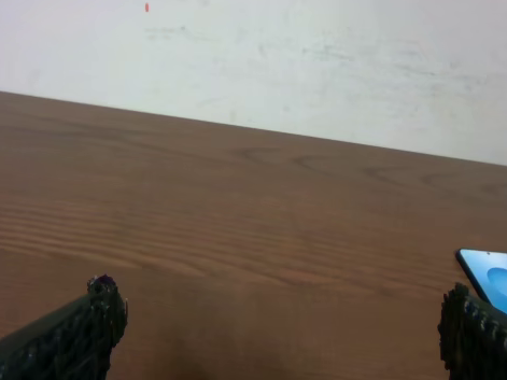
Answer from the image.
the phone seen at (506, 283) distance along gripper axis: 21 cm.
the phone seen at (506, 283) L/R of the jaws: Right.
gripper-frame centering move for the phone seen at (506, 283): Right by 23 cm; down by 18 cm.
